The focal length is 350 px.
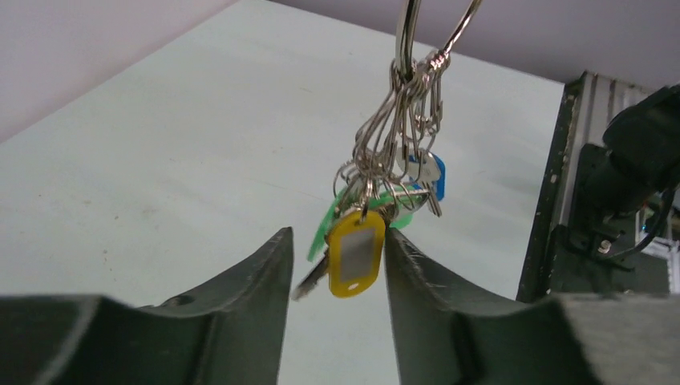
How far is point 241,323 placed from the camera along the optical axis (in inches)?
2.81

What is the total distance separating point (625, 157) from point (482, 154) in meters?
0.168

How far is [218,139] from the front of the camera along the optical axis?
50.6cm

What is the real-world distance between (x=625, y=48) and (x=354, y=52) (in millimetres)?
464

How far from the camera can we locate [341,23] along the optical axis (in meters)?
0.727

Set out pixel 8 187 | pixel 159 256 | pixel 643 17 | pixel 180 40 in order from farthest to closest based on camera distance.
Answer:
pixel 180 40 → pixel 643 17 → pixel 8 187 → pixel 159 256

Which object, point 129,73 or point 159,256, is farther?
point 129,73

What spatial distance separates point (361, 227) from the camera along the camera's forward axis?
12.7 centimetres

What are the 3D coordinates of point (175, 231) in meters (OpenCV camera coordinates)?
(-0.199, 0.046, 0.409)

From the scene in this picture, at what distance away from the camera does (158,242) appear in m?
0.399

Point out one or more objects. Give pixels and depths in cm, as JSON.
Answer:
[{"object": "yellow-headed key", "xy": [357, 252], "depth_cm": 13.2}]

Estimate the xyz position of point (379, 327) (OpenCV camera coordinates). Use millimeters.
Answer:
(37, 136, 347)

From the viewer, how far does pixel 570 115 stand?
1.892 ft

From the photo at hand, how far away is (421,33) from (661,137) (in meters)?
0.496

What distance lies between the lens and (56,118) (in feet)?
1.723

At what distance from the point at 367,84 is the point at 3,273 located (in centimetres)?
54.3

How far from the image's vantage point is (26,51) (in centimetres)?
48.5

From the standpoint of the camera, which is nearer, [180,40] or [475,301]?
[475,301]
